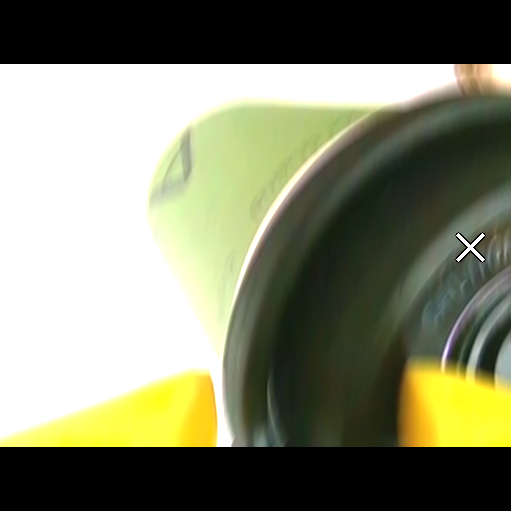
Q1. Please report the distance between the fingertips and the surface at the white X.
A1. 3.3 cm.

